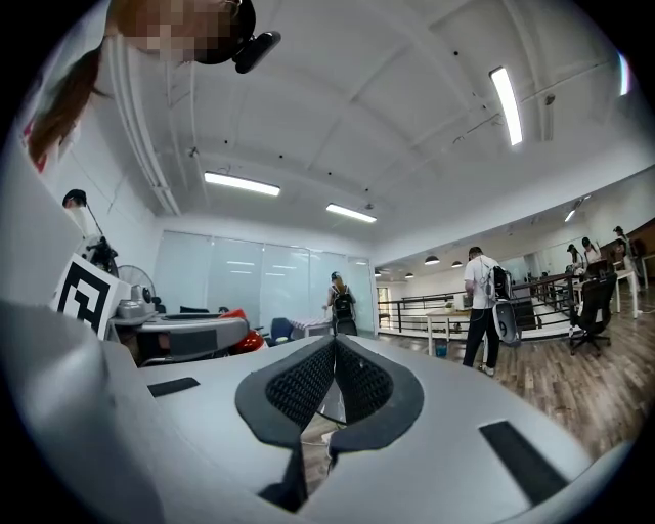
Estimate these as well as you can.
Query: Pick the nearer of pixel <319, 147> and pixel <273, 276>. Answer in JSON.
Result: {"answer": "pixel <319, 147>"}
Query: Compute the depth of pixel <313, 172> in camera coordinates. In m, please. Answer in JSON.
Result: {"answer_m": 2.95}
Query: How far into the scene is pixel <214, 220>, counting from the camera (m)? Answer in JSON.
Result: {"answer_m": 2.71}
